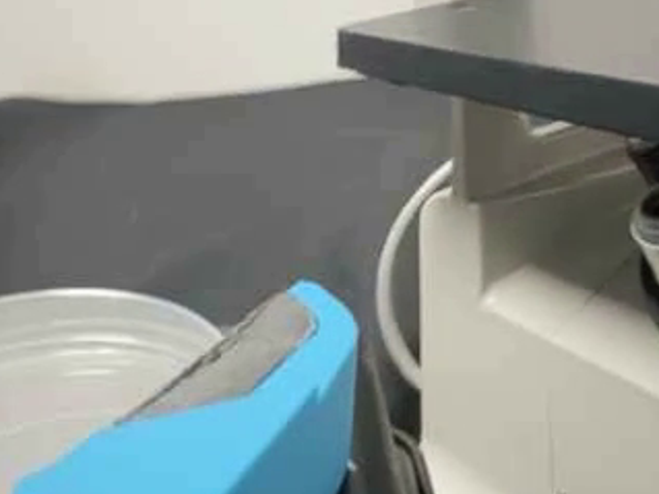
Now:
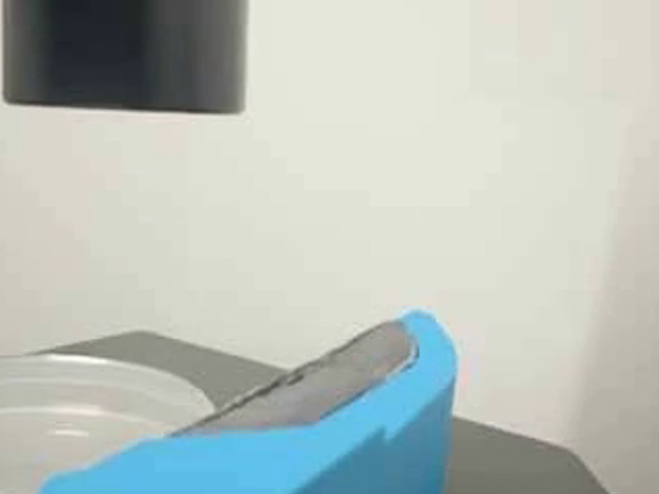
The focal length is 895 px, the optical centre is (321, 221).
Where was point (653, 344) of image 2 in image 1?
out of view
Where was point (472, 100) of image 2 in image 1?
out of view
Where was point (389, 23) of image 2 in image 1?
out of view
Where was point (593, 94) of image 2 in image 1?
out of view
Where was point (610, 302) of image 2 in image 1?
out of view
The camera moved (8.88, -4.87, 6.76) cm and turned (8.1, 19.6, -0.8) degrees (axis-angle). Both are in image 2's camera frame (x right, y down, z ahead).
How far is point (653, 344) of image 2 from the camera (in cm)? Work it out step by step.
Match in image 1: out of view, so can't triangulate
Depth ≈ 27.1 cm
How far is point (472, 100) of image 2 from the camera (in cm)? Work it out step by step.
Match in image 1: out of view, so can't triangulate
Depth ≈ 28.7 cm
